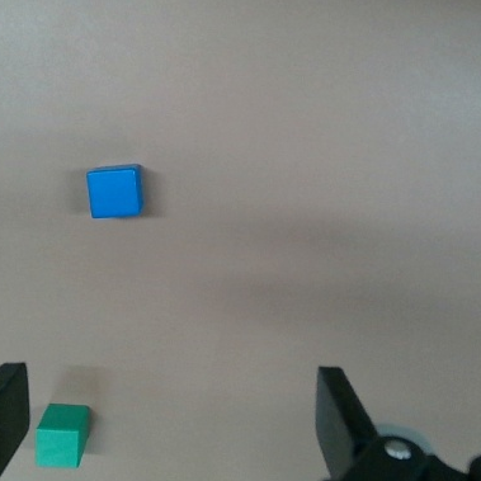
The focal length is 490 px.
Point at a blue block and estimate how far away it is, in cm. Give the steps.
Position in the image: (114, 185)
Opposite edges: (89, 194), (141, 189)
Apparent size = √((141 - 89)² + (194 - 189)²) = 52 px
True size ≈ 5.3 cm
Depth = focal length × true size / apparent size = 490 × 5.3 / 52 = 49.9 cm
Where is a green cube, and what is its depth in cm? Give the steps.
Position in the image: (61, 438)
Opposite edges: (37, 434), (87, 437)
Apparent size = √((87 - 37)² + (437 - 434)²) = 50 px
True size ≈ 5.6 cm
Depth = focal length × true size / apparent size = 490 × 5.6 / 50 = 54.9 cm
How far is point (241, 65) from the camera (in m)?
0.531
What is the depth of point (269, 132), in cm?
54.6
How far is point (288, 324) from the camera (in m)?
0.589
